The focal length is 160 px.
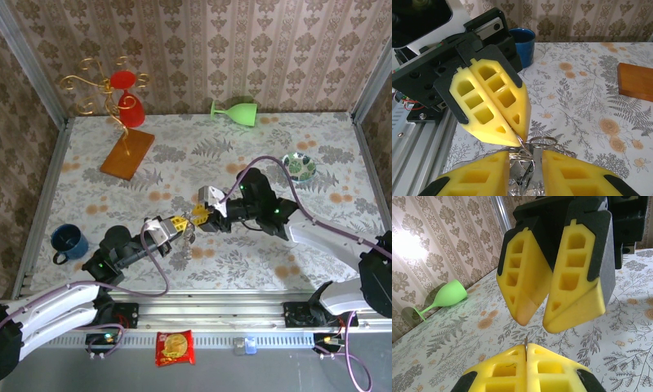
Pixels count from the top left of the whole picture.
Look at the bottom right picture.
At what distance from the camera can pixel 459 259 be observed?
68.3 cm

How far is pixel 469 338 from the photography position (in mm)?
415

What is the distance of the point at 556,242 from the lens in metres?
0.137

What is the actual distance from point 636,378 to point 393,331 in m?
0.656

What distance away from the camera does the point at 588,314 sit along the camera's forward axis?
3.61 inches

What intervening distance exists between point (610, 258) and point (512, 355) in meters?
0.077

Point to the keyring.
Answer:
[525,342]

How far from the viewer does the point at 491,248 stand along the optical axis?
82.7cm

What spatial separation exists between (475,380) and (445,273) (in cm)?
66.4

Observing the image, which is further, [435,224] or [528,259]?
[435,224]

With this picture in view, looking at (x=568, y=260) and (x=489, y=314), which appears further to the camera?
(x=489, y=314)

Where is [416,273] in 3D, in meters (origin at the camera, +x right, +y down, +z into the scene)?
(-0.379, -0.072, 0.557)

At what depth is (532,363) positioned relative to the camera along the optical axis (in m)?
0.069

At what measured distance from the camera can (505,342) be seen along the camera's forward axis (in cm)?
36.5

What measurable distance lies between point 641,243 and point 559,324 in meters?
0.686

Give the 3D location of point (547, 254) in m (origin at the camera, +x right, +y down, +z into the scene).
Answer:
(0.020, -0.033, 0.133)

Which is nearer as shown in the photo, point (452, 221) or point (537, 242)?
point (537, 242)

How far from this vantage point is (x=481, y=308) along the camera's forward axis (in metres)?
0.526
